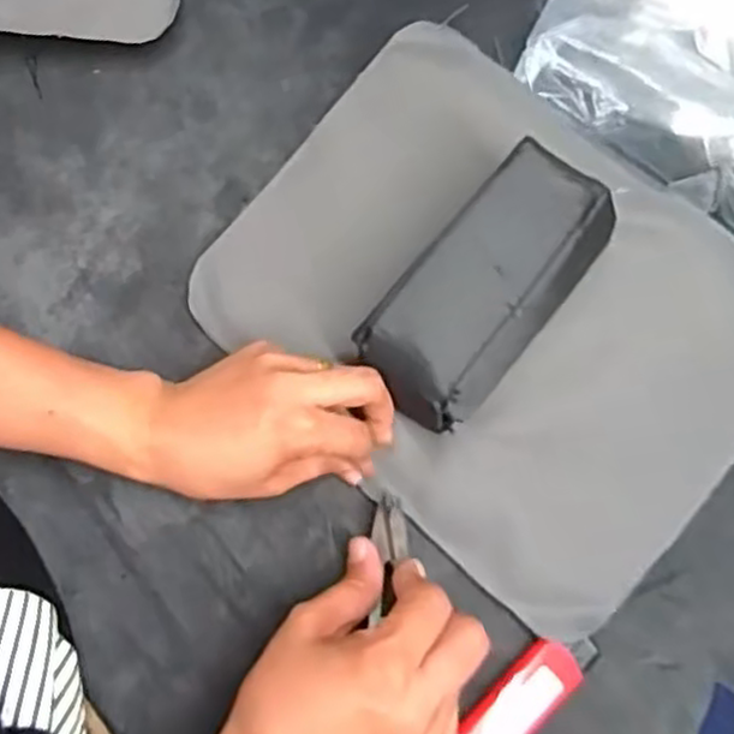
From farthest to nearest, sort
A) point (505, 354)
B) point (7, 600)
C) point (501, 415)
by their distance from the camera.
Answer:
point (501, 415), point (505, 354), point (7, 600)

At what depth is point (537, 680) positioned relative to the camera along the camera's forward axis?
0.457 metres

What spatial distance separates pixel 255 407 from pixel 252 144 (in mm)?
171

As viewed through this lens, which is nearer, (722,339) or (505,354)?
(505,354)

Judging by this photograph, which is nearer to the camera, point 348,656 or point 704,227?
point 348,656

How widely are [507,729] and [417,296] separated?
0.208m

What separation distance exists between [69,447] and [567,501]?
249 millimetres

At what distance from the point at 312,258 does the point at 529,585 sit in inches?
7.63

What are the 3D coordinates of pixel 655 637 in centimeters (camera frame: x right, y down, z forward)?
(13.2, 12.5, 48.5)

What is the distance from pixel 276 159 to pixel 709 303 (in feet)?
0.773

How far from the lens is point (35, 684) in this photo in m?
0.323

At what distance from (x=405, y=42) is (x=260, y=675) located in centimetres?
33.2

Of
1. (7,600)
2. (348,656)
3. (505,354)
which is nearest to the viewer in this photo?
(7,600)

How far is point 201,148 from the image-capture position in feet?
1.510

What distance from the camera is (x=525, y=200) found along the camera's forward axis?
1.326ft

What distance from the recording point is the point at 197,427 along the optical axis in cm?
39.0

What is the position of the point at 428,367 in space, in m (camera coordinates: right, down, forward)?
(0.024, -0.004, 0.404)

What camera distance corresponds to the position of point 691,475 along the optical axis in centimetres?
47.0

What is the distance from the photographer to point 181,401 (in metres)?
0.399

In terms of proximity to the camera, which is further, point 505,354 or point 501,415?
point 501,415

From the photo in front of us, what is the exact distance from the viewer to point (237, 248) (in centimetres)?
45.7

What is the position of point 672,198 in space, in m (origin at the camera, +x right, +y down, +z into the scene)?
(0.154, -0.094, 0.467)

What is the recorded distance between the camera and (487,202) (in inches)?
15.93
